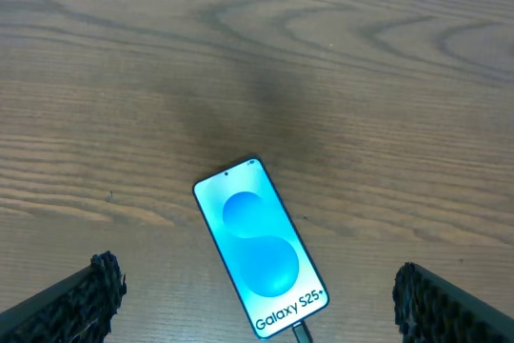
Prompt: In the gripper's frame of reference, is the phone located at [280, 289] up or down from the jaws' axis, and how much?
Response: Go 14.8 centimeters down.

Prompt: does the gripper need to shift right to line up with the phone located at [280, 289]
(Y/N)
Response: Y.

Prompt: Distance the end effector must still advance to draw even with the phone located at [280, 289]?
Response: 13.5 centimeters ahead.

